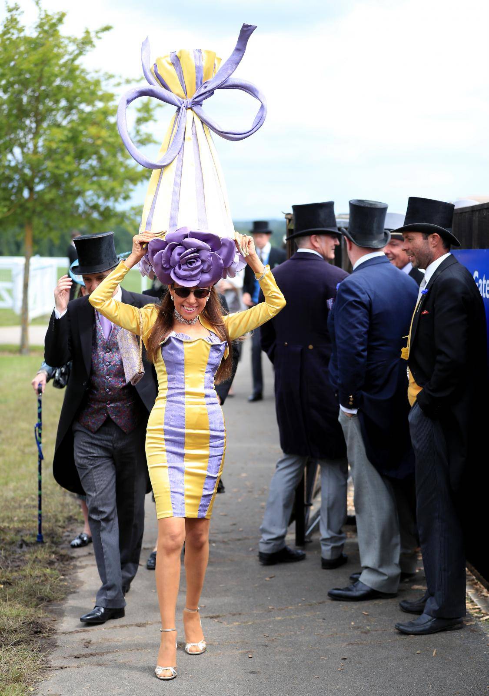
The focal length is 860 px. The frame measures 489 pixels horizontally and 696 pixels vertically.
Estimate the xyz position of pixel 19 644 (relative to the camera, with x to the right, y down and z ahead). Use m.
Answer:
(-1.24, 1.64, 4.77)

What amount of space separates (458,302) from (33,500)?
458cm

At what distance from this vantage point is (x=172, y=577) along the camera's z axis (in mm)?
4438

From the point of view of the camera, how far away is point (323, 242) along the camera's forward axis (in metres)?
6.43

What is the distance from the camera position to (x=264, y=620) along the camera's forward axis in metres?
5.24

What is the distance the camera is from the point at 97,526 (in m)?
5.29

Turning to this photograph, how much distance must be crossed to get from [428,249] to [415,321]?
43 centimetres

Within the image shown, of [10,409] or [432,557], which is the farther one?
[10,409]

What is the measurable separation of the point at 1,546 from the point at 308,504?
2.41 m

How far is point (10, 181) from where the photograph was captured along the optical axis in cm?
1809

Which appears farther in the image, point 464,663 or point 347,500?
point 347,500

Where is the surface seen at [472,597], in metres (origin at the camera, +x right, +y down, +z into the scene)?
(1.45, 1.58, 5.46)

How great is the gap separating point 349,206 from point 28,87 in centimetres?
1333

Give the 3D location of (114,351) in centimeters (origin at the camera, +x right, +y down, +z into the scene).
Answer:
(-81, 2, 536)

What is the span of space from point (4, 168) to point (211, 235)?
14.3m

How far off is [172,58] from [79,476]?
262cm

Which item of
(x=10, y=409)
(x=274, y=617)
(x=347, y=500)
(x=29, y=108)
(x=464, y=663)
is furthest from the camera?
(x=29, y=108)

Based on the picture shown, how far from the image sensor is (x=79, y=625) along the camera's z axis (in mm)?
5156

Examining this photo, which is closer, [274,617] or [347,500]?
[274,617]

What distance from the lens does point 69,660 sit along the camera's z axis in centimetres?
463

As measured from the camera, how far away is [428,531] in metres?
5.00

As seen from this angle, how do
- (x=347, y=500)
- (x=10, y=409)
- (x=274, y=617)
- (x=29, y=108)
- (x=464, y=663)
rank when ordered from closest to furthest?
(x=464, y=663), (x=274, y=617), (x=347, y=500), (x=10, y=409), (x=29, y=108)

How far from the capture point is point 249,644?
4.87m
